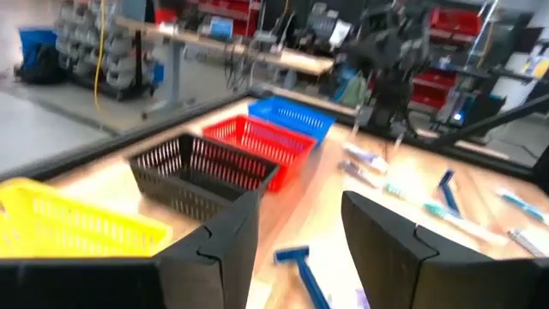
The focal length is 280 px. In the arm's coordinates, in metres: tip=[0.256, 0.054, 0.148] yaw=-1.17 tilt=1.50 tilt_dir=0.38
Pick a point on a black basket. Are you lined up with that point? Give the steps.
Black basket: pixel (195, 174)
Going straight down, the gripper lands: below the picture
Error right in the picture: about -0.099 m
Error up in the picture: about 0.259 m
Picture right, in the arm's axes = (cos(yaw), sin(yaw)) = (cos(-1.17), sin(-1.17)) = (0.390, -0.921)
Picture up, in the arm's axes = (-sin(yaw), cos(yaw)) = (0.921, 0.390)
Move = error right * picture right + error up * picture up = -0.099 * (0.390, -0.921) + 0.259 * (0.921, 0.390) = (0.200, 0.192) m
Target = tip + move = (0.256, 0.054) + (0.200, 0.192) = (0.456, 0.246) m
Distance to move = sqrt(0.200^2 + 0.192^2) = 0.277 m
Lined up (within 0.02 m)? 0.277 >= 0.02, so no
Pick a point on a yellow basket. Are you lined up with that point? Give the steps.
Yellow basket: pixel (54, 227)
Going straight down, the gripper lands: below the picture
Error right in the picture: about -0.179 m
Error up in the picture: about 0.099 m
Picture right, in the arm's axes = (cos(yaw), sin(yaw)) = (cos(-1.17), sin(-1.17)) = (0.390, -0.921)
Picture up, in the arm's axes = (-sin(yaw), cos(yaw)) = (0.921, 0.390)
Move = error right * picture right + error up * picture up = -0.179 * (0.390, -0.921) + 0.099 * (0.921, 0.390) = (0.021, 0.203) m
Target = tip + move = (0.256, 0.054) + (0.021, 0.203) = (0.277, 0.257) m
Distance to move = sqrt(0.021^2 + 0.203^2) = 0.204 m
Lined up (within 0.02 m)? 0.204 >= 0.02, so no
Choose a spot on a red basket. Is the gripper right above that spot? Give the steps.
Red basket: pixel (260, 137)
Going straight down, the gripper lands: below the picture
Error right in the picture: about -0.016 m
Error up in the picture: about 0.357 m
Picture right, in the arm's axes = (cos(yaw), sin(yaw)) = (cos(-1.17), sin(-1.17)) = (0.390, -0.921)
Picture up, in the arm's axes = (-sin(yaw), cos(yaw)) = (0.921, 0.390)
Move = error right * picture right + error up * picture up = -0.016 * (0.390, -0.921) + 0.357 * (0.921, 0.390) = (0.323, 0.154) m
Target = tip + move = (0.256, 0.054) + (0.323, 0.154) = (0.579, 0.208) m
Distance to move = sqrt(0.323^2 + 0.154^2) = 0.358 m
Lined up (within 0.02 m)? 0.358 >= 0.02, so no
